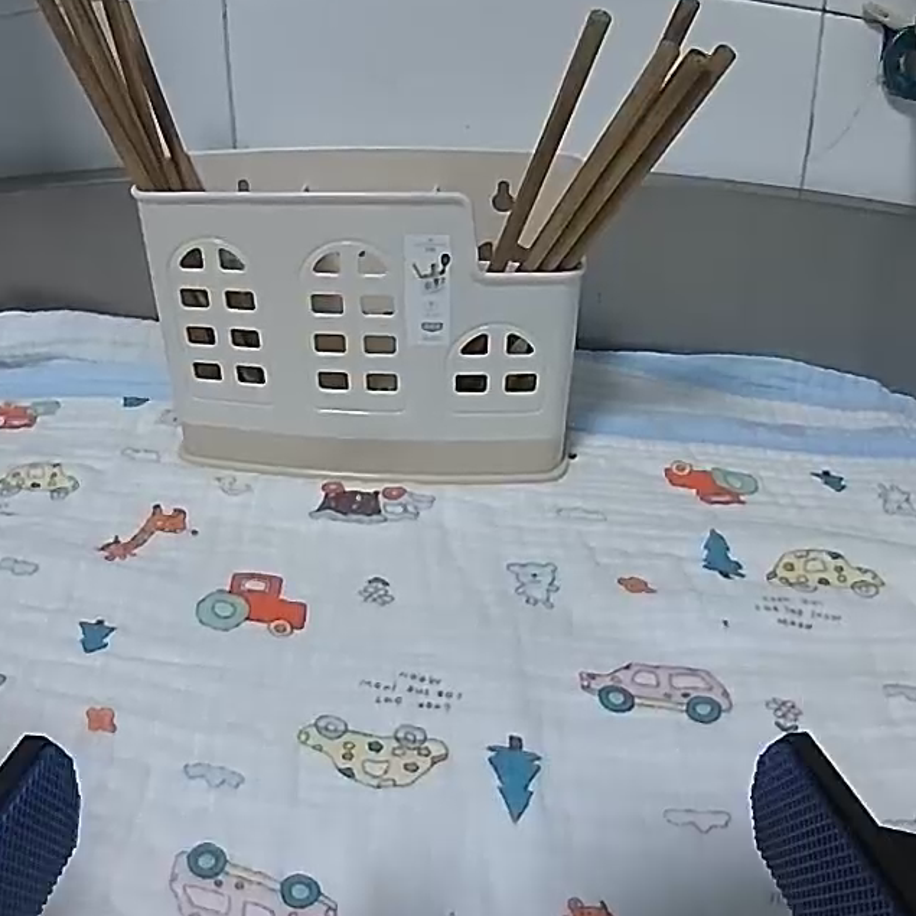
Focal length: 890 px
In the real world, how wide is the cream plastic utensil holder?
189 mm
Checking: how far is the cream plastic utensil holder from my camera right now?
376 mm
